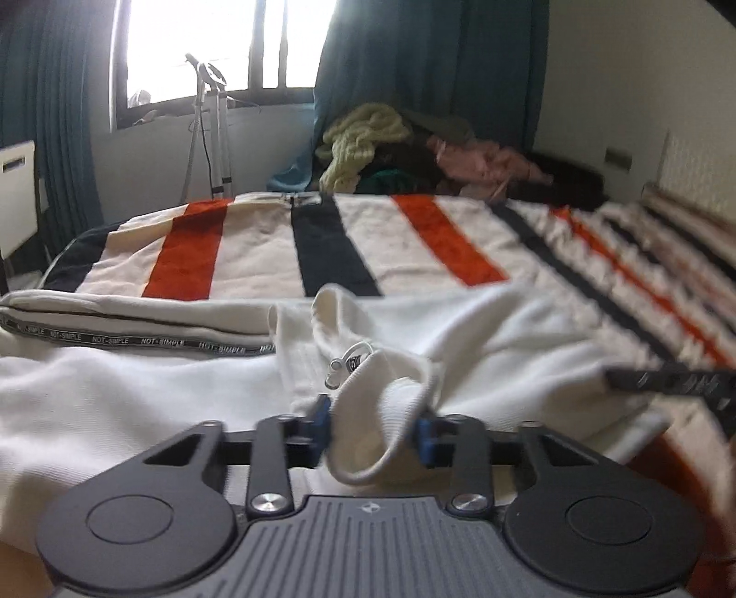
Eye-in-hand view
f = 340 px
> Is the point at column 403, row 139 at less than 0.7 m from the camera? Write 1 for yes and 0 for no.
0
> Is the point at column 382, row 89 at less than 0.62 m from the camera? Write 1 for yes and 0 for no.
0
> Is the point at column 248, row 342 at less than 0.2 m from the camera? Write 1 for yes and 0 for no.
0
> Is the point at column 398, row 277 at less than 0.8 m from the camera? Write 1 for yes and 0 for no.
1
